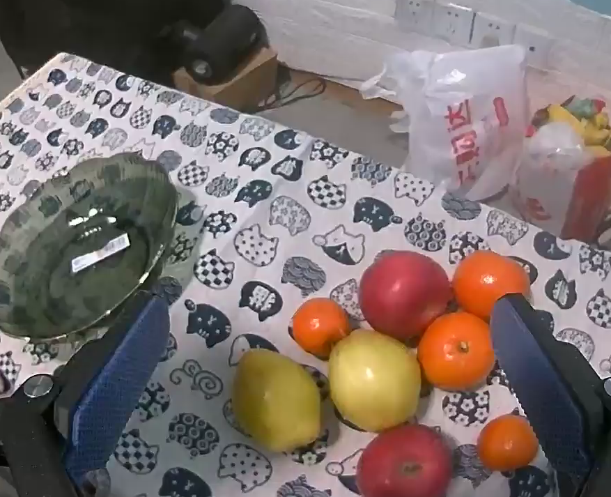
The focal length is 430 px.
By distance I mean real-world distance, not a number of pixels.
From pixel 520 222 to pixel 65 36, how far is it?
90.5cm

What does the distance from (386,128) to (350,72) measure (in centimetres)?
17.2

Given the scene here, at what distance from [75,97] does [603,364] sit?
796 millimetres

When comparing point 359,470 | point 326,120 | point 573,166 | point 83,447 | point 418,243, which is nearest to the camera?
point 83,447

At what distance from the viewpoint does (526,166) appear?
0.650 m

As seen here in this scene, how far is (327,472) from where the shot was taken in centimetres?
31.0

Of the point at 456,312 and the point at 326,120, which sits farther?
the point at 326,120

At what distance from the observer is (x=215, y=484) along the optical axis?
29.9cm

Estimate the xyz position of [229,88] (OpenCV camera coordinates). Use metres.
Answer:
(-0.192, -0.388, 0.998)

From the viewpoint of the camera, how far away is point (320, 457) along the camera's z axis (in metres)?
0.317

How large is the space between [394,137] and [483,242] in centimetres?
66.1

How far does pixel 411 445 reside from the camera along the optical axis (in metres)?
0.269

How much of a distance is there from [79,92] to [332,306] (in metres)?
0.561

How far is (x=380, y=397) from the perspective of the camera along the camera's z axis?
0.952 ft

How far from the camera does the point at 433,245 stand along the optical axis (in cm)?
40.1

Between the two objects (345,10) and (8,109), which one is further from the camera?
(345,10)

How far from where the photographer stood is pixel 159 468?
30.2cm

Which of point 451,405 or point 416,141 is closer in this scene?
point 451,405

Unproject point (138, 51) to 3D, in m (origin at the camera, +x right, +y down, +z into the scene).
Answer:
(-0.407, -0.454, 0.895)

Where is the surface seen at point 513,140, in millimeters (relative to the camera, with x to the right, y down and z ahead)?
(408, -203, 755)

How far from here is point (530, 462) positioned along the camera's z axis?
0.291m

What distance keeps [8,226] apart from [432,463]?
500 mm

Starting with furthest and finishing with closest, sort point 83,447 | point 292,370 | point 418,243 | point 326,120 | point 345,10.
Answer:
point 326,120
point 345,10
point 418,243
point 292,370
point 83,447
